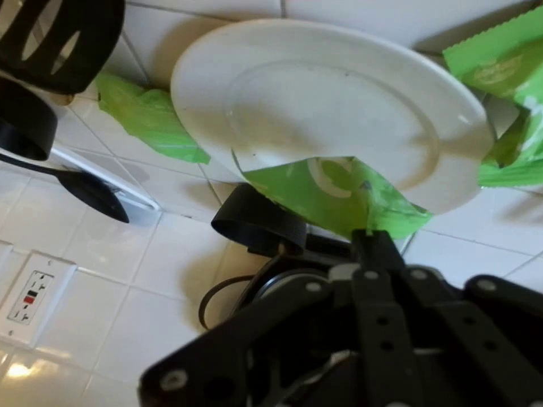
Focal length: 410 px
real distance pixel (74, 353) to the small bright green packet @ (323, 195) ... 0.503 meters
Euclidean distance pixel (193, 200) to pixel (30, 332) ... 0.278 meters
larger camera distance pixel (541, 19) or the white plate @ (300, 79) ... the white plate @ (300, 79)
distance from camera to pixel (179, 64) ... 0.259 meters
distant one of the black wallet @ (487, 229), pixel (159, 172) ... no black wallet in this image
